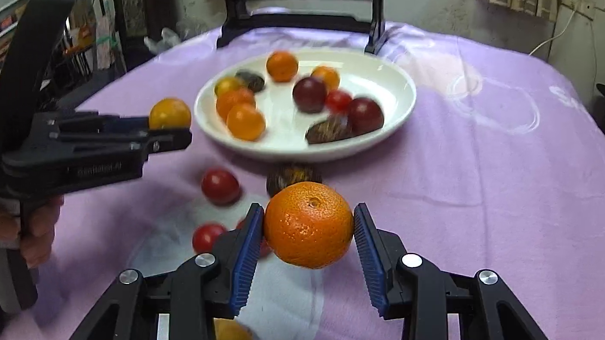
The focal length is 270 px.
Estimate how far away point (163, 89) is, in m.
0.391
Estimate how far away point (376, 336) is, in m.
0.122
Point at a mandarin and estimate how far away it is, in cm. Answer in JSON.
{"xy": [309, 225], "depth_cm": 10.7}
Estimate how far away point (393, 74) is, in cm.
32.1
